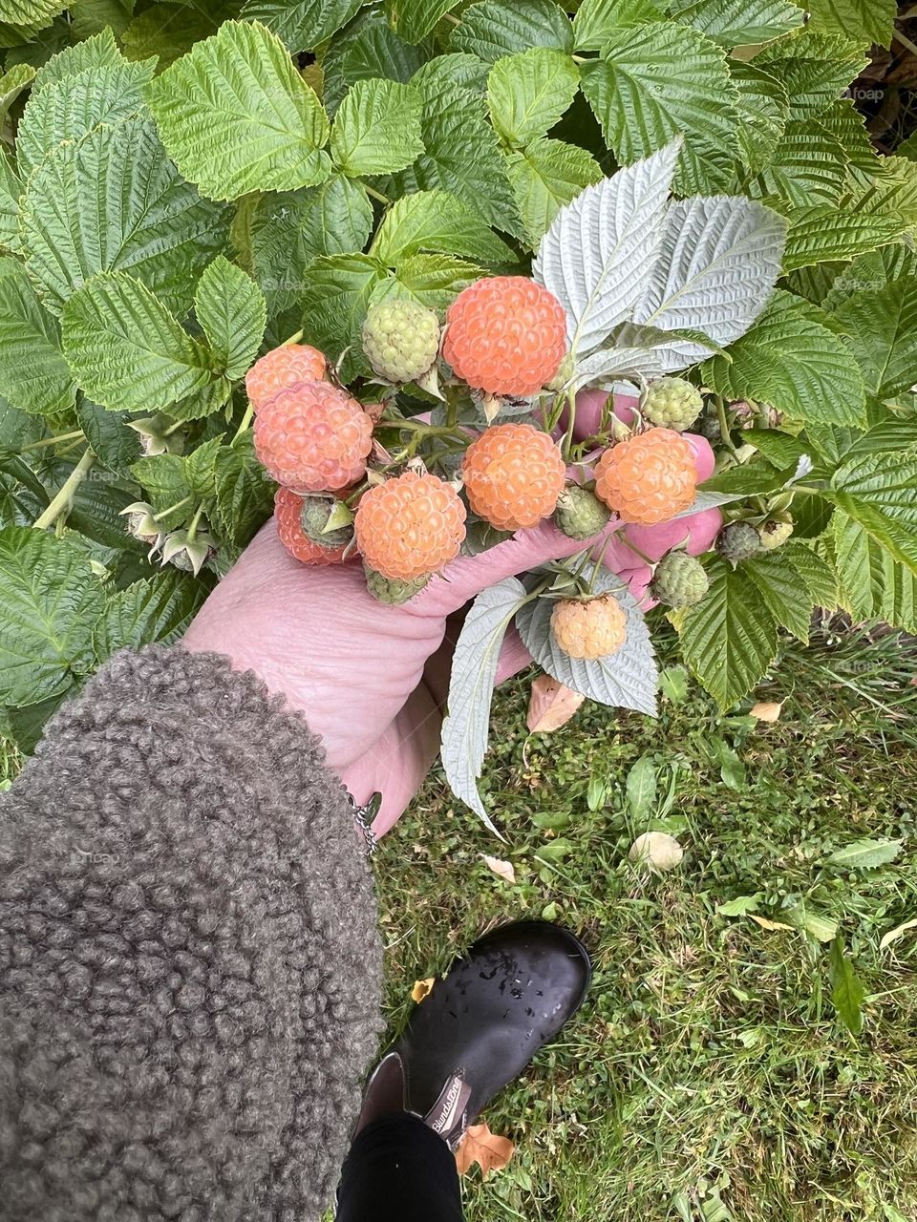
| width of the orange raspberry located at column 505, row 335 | 22 mm. |
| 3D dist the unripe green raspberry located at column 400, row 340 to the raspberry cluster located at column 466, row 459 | 26 mm. |
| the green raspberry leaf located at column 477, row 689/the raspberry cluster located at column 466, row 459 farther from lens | The green raspberry leaf. |
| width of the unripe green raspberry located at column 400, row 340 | 14 mm. |
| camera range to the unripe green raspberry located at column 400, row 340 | 233 mm. |
